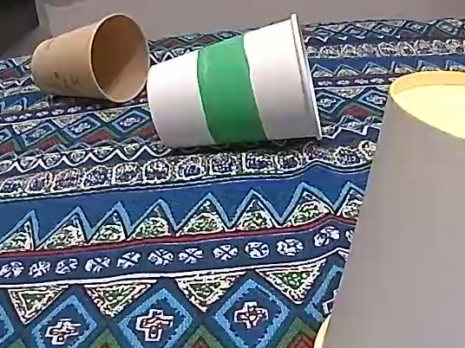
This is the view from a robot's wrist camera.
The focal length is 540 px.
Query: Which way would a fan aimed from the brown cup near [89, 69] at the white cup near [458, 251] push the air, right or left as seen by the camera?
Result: right
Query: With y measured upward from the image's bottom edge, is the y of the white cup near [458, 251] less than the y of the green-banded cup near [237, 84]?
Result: yes
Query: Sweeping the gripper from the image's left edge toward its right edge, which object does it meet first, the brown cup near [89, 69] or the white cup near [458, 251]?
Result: the brown cup
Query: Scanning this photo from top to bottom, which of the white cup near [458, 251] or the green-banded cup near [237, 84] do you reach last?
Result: the white cup
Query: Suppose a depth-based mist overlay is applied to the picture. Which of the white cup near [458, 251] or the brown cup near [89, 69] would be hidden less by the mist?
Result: the white cup
